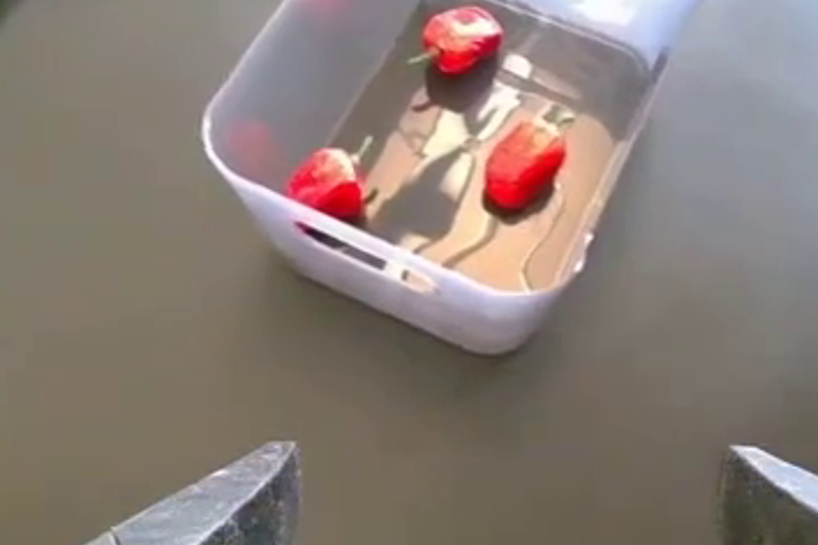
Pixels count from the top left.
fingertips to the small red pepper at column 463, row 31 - 0.283 m.
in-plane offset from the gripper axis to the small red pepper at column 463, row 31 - Right: 0.008 m / up: 0.076 m.
